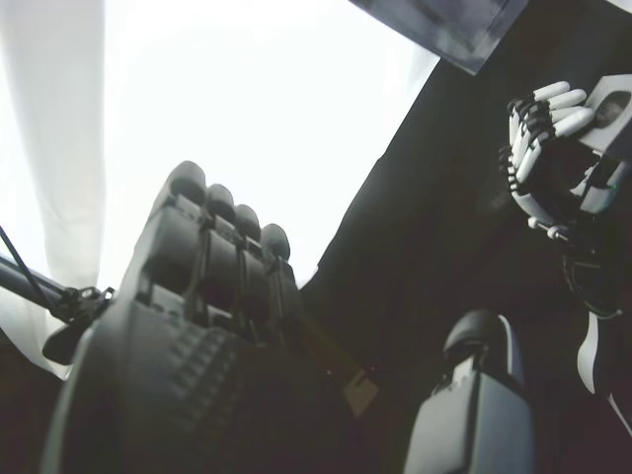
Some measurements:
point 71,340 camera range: 263 mm
